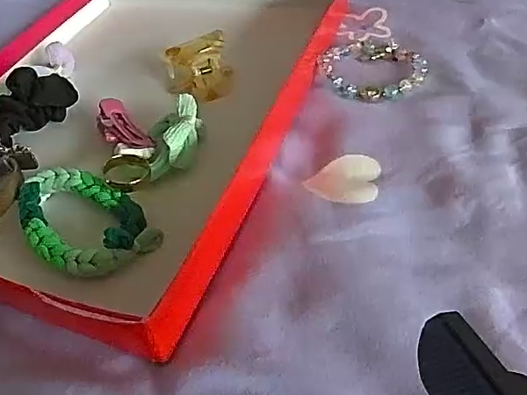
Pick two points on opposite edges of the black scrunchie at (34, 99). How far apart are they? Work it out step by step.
Actual size ≈ 3.7 cm
Edge pixels: (18, 68), (43, 126)
Size in pixels = √((43 − 18)² + (126 − 68)²) = 63 px
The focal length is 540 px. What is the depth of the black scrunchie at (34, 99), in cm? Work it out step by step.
Depth = focal length × actual size / size in pixels = 540 × 3.7 / 63 = 31.7 cm
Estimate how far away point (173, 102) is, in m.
0.32
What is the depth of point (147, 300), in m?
0.20
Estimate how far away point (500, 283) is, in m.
0.17
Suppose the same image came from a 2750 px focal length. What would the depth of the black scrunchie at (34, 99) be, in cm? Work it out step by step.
Depth = focal length × actual size / size in pixels = 2750 × 3.7 / 63 = 161.5 cm
